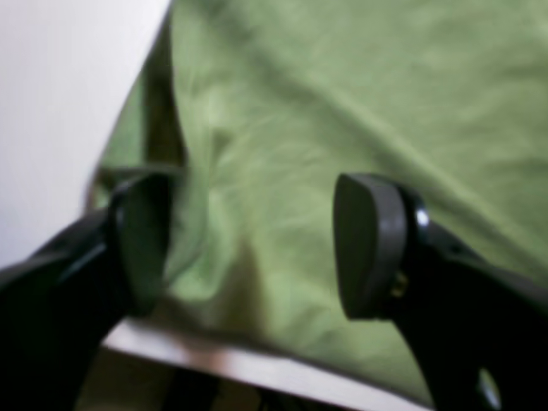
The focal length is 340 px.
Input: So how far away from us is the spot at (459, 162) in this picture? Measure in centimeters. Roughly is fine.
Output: About 23 centimeters from the camera.
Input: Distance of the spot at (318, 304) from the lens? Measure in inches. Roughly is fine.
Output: 8 inches, roughly.
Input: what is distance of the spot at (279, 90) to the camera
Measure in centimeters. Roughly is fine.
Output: I'd estimate 18 centimeters.
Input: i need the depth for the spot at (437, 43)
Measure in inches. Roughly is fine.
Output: About 8 inches from the camera.
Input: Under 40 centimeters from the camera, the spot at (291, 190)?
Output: yes
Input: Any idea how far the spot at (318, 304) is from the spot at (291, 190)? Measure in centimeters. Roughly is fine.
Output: Around 7 centimeters.
